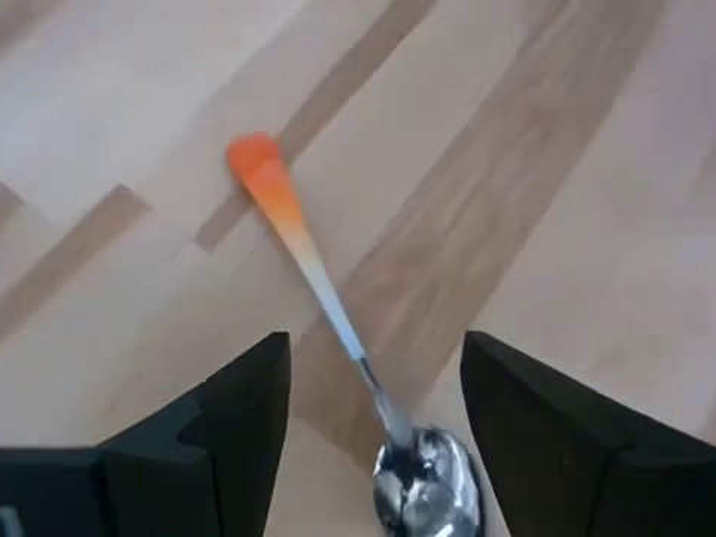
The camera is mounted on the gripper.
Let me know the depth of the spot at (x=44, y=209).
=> The spot at (x=44, y=209) lies at roughly 0.151 metres from the camera.
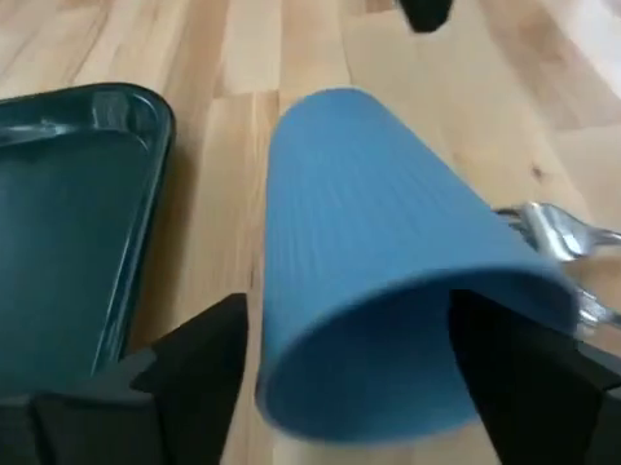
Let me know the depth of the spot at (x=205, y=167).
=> The spot at (x=205, y=167) lies at roughly 0.229 metres from the camera.
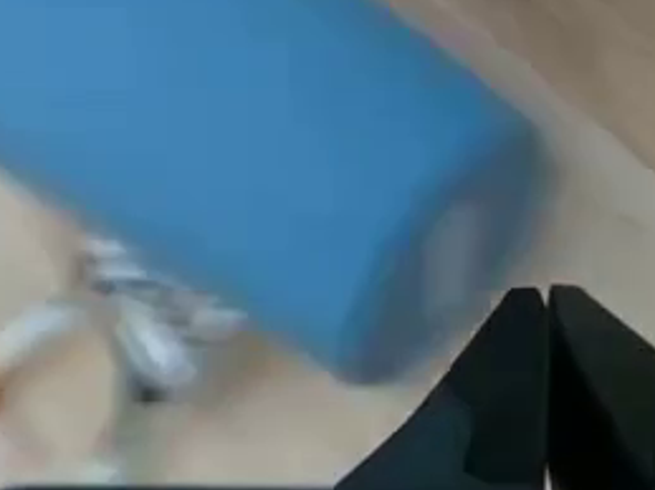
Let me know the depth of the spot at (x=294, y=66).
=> The spot at (x=294, y=66) lies at roughly 0.130 metres from the camera.
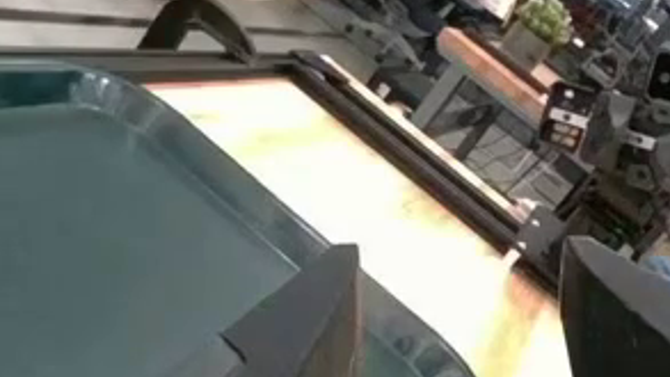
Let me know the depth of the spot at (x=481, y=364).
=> The spot at (x=481, y=364) lies at roughly 0.530 metres from the camera.
